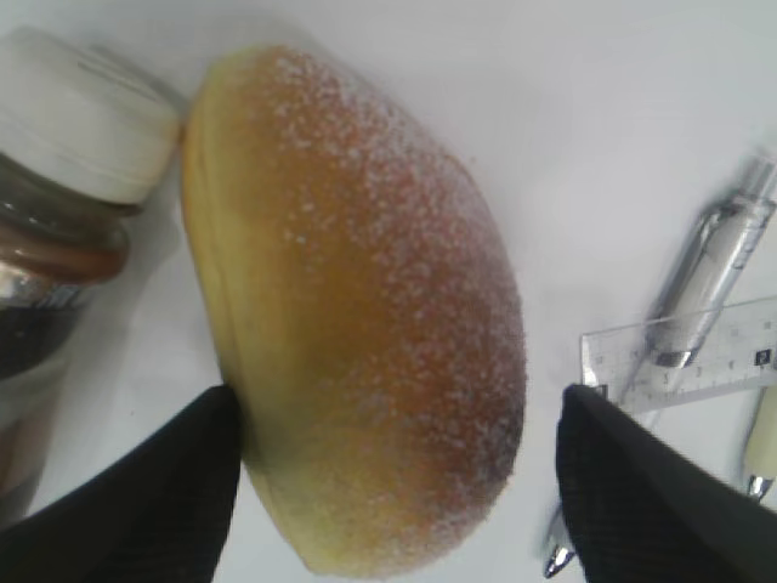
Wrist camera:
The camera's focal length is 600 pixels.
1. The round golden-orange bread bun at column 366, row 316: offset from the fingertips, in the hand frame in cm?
Left by 1 cm, up by 3 cm, back by 1 cm
